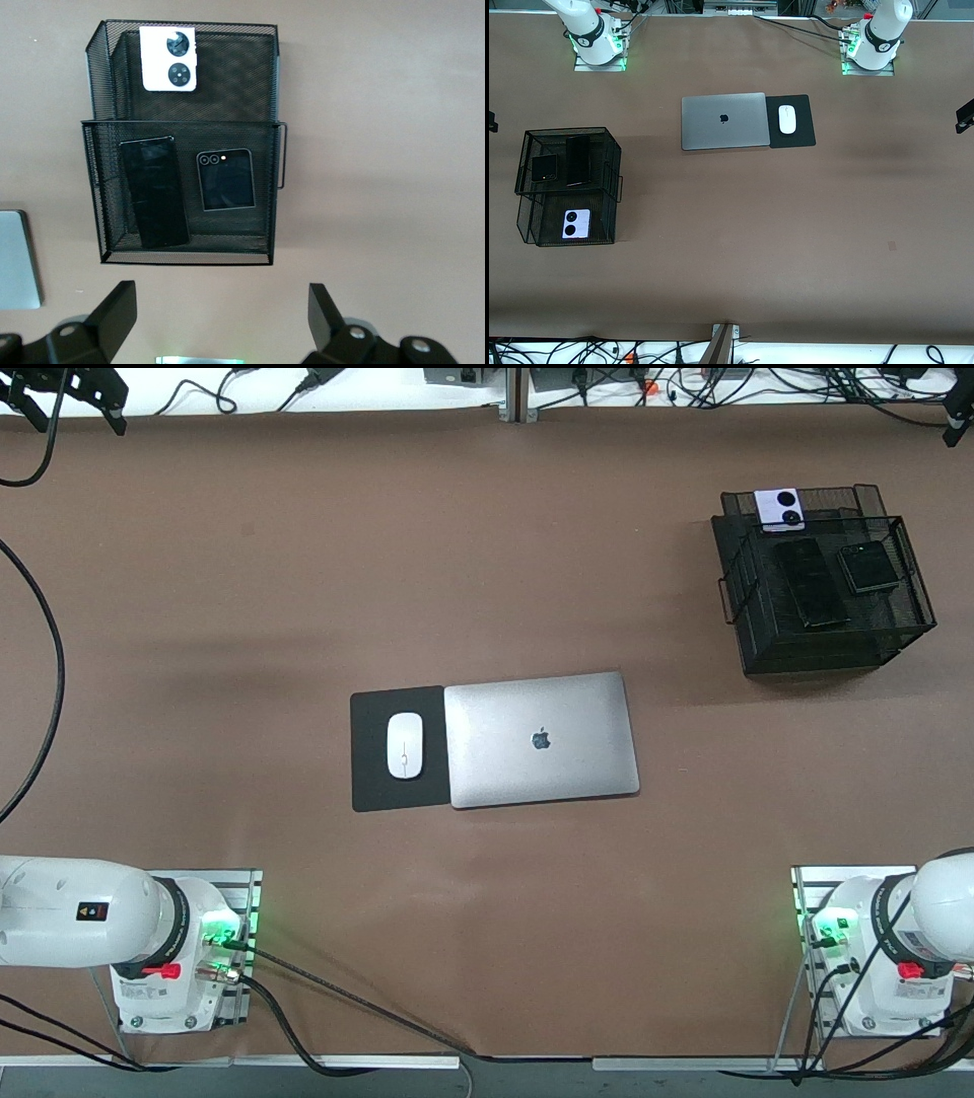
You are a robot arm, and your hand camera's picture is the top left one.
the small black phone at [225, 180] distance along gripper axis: 23.3 cm
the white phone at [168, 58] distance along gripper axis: 26.6 cm
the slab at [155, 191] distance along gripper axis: 23.8 cm
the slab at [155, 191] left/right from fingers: Left 10.7 cm
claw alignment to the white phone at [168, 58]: Left 9.2 cm; up 20.2 cm
